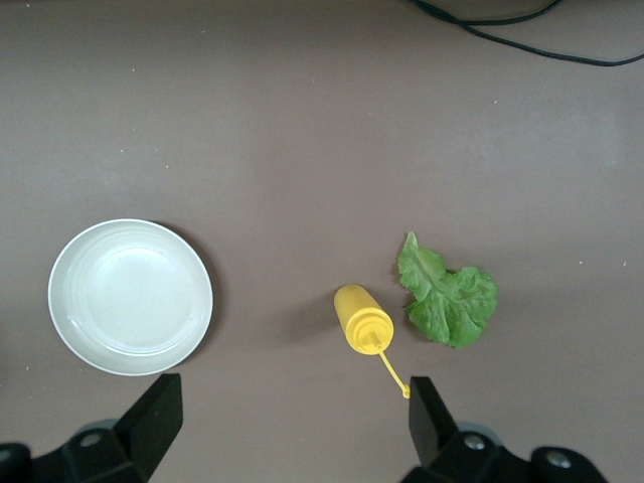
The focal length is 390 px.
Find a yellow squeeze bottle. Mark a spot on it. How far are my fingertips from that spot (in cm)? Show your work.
Where the fingertips would meet: pixel (298, 384), depth: about 16.4 cm
Yellow squeeze bottle: pixel (367, 326), depth: about 37.3 cm
Forward = object depth - fingertip depth = 37.3 - 16.4 = 20.9 cm
Right of the fingertips: about 5.2 cm
Down from the fingertips: about 2.0 cm
Straight-line distance = sqrt(forward^2 + right^2 + down^2) = sqrt(20.9^2 + 5.2^2 + 2.0^2) = 21.6 cm
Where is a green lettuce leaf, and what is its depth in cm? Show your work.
Pixel: (453, 309)
Edge pixels: (400, 273), (486, 321)
Size in the image = sqrt((486 - 400)^2 + (321 - 273)^2) = 98 px
Physical size: about 13.7 cm
Distance from the camera = focal length * physical size / size in the image = 390 * 13.7 / 98 = 54.5 cm
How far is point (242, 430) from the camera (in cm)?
52.9
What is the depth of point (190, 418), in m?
0.523
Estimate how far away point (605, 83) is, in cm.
51.0
